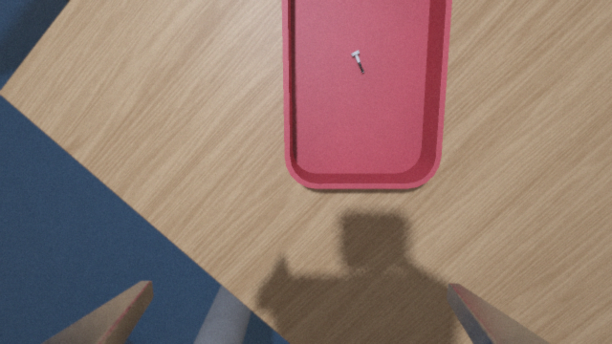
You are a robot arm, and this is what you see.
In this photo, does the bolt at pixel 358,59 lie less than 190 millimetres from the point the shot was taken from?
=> no
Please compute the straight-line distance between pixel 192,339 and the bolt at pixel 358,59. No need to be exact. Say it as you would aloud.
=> one thousand three hundred eighty-six millimetres
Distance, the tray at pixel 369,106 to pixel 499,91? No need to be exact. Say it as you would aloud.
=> one hundred twenty-two millimetres
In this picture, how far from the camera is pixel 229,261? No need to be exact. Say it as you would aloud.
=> three hundred eighty-two millimetres
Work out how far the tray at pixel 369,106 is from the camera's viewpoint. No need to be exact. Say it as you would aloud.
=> three hundred forty-five millimetres
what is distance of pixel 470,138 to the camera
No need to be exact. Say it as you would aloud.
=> three hundred fifty-three millimetres
